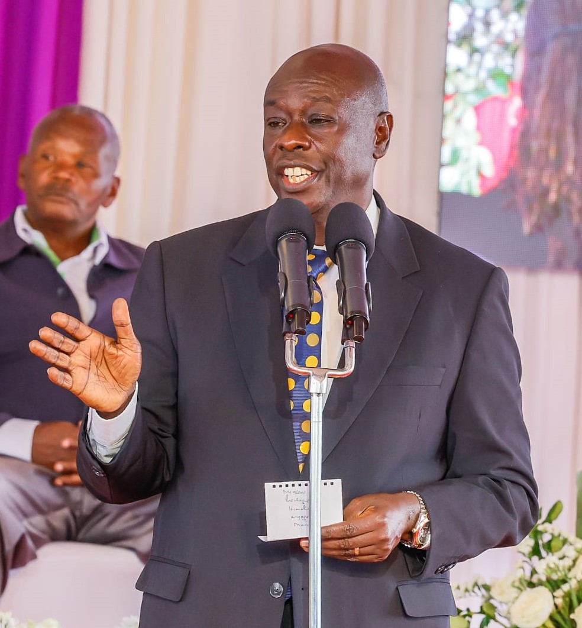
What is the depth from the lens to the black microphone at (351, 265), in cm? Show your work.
Edges: (349, 202), (349, 340)
Physical span across the view ≈ 17.6 cm
Apparent span = 340 - 202 = 138 px
Focal length ≈ 3360 px
Distance from the camera = focal length × physical span / apparent span = 3360 × 17.6 / 138 = 428.5 cm
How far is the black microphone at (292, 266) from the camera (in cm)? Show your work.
Edges: (289, 198), (289, 333)
Physical span across the view ≈ 17.2 cm
Apparent span = 333 - 198 = 135 px
Distance from the camera = focal length × physical span / apparent span = 3360 × 17.2 / 135 = 428.1 cm
